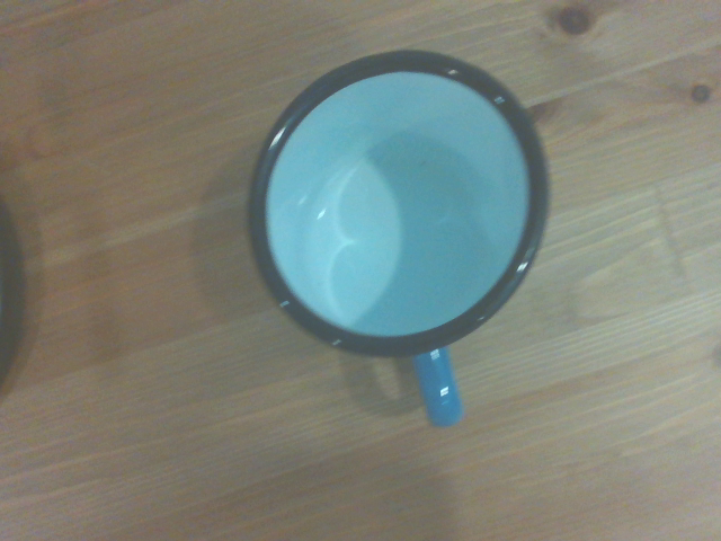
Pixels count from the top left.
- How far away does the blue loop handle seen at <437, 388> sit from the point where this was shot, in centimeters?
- About 26.3 centimeters from the camera.
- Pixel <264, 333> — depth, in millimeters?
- Depth: 289 millimeters.
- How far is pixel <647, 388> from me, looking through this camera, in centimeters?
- It's 27.6 centimeters away.
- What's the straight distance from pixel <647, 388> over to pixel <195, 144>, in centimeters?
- My estimate is 21.4 centimeters.
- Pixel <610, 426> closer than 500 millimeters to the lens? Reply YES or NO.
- YES
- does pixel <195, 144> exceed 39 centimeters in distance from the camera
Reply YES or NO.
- NO
